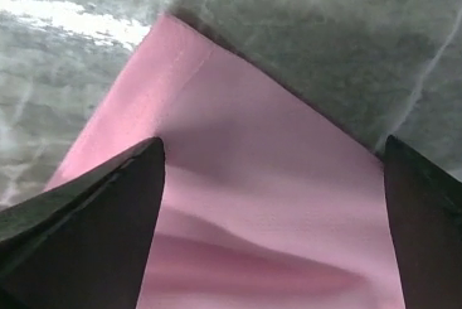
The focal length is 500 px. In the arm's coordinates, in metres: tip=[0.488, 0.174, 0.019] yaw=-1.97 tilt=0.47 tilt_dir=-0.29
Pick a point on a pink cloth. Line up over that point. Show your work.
Pink cloth: pixel (272, 293)
Going straight down, the gripper lands at: (271, 148)
Gap right in the picture ≈ -0.001 m
Gap up in the picture ≈ -0.057 m
Picture right, in the arm's axes = (cos(yaw), sin(yaw)) = (cos(-1.97), sin(-1.97)) = (-0.389, -0.921)
Picture up, in the arm's axes = (-sin(yaw), cos(yaw)) = (0.921, -0.389)
Move = gap right * picture right + gap up * picture up = -0.001 * (-0.389, -0.921) + (-0.057) * (0.921, -0.389) = (-0.052, 0.023) m
New position = tip + move = (0.488, 0.174) + (-0.052, 0.023) = (0.436, 0.197) m
Distance to move = sqrt((-0.052)^2 + 0.023^2) = 0.057 m
Lined up before the move (within 0.02 m)? 0.057 >= 0.02, so no
